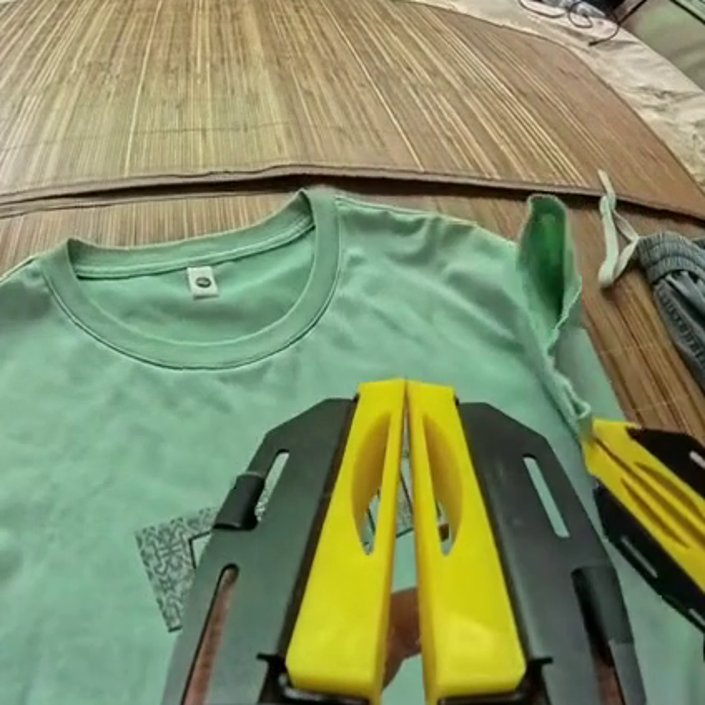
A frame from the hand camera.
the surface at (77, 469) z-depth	27.1 centimetres
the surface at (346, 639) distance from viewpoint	6.2 centimetres
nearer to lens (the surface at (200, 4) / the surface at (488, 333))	the surface at (488, 333)
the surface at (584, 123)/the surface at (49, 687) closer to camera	the surface at (49, 687)
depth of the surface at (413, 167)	50.2 centimetres
